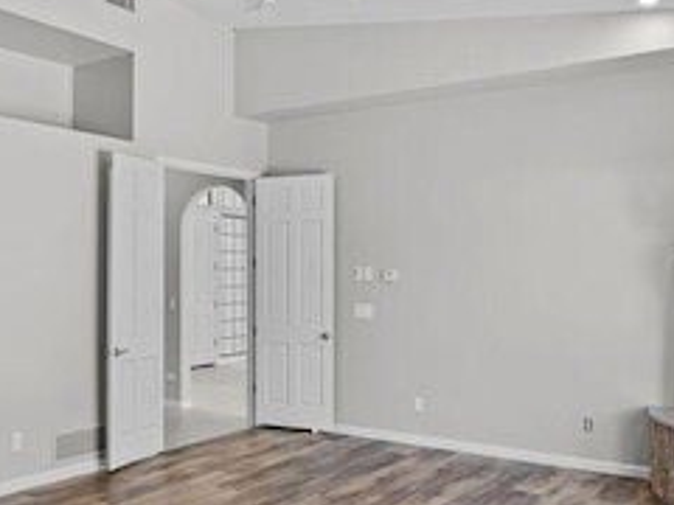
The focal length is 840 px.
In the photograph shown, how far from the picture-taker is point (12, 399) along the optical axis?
5.16 m

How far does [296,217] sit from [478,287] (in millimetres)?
1710

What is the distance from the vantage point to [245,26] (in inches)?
296

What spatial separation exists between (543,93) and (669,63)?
2.76ft

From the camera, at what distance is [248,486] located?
570 centimetres

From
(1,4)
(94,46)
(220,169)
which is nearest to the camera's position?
(1,4)

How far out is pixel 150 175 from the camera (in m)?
6.40

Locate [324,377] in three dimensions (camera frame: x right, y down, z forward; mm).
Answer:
(-151, 1143, 7743)

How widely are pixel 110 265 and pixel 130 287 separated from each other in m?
0.29

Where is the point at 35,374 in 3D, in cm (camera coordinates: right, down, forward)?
(-204, 82, 537)

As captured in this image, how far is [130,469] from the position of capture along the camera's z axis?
596 cm

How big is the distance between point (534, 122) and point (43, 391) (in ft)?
14.2

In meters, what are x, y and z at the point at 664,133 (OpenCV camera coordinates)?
(2.19, -0.80, 6.82)

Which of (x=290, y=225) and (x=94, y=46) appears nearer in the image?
(x=94, y=46)

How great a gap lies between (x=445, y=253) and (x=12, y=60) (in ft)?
12.6

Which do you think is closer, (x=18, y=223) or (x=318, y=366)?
(x=18, y=223)

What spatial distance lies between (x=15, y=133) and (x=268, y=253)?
3163 millimetres

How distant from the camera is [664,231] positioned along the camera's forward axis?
675 centimetres

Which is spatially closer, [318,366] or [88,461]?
[88,461]

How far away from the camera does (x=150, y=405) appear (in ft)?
21.0

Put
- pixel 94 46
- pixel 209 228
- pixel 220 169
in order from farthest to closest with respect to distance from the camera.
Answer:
pixel 209 228 → pixel 220 169 → pixel 94 46

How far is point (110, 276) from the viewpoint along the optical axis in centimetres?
593

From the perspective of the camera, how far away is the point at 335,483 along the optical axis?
5925 mm
